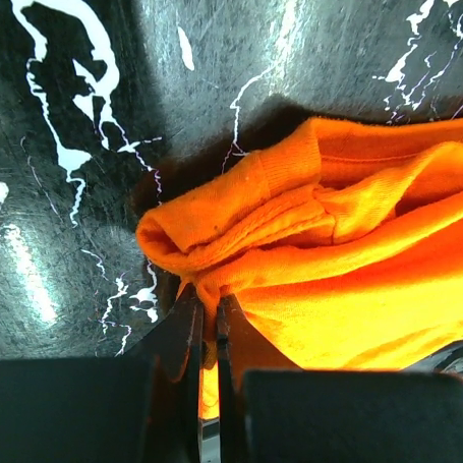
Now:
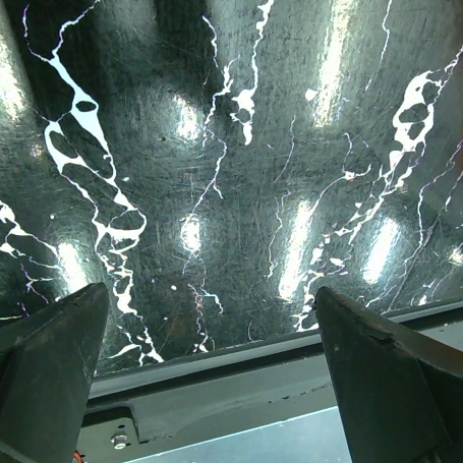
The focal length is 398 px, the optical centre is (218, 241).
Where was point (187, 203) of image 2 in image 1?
hidden
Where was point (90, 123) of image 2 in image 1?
out of view
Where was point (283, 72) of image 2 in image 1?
hidden
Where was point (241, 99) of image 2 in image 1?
[140, 295]
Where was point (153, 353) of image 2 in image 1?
hidden
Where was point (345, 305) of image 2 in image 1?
on the gripper
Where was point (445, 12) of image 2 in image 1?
hidden
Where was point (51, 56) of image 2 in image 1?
out of view
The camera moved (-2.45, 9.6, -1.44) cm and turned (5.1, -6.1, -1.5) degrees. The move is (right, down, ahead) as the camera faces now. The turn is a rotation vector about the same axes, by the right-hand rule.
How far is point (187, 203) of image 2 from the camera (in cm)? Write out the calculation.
In image 1: hidden, so can't triangulate
Depth by eye: about 20.1 cm
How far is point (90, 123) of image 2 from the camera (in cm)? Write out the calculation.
In image 1: out of view, so can't triangulate
Depth by eye: about 16.1 cm
